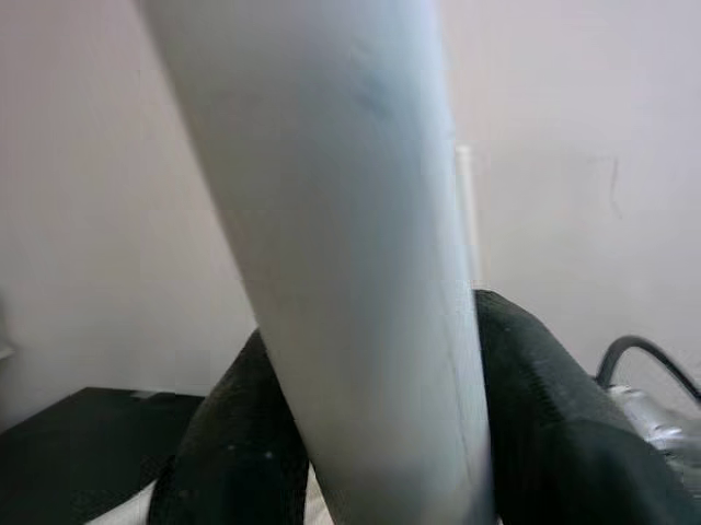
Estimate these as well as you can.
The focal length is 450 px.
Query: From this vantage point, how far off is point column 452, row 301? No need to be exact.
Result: ~6 cm
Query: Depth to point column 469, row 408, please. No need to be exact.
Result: ~6 cm
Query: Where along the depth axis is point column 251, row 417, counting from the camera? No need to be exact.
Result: ~6 cm
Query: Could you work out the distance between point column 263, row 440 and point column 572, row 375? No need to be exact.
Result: ~4 cm
